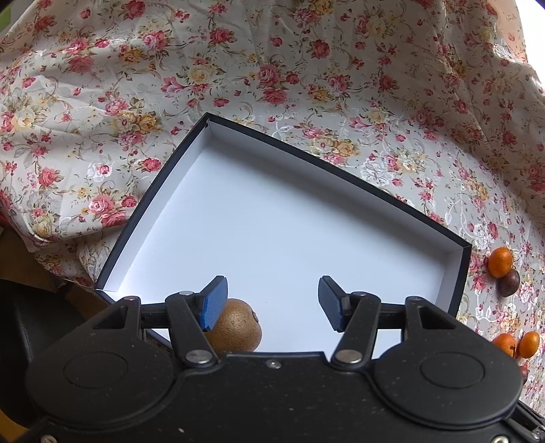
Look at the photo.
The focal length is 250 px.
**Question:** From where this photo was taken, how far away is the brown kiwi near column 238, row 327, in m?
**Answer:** about 0.179 metres

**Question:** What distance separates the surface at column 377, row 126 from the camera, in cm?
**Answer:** about 30.9 centimetres

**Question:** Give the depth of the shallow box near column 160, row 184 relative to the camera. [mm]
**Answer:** about 224 millimetres

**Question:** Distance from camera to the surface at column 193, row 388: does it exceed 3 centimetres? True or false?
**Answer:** true

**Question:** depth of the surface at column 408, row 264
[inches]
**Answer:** about 9.4 inches

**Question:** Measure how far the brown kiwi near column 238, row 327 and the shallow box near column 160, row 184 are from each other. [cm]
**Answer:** about 14.9 centimetres

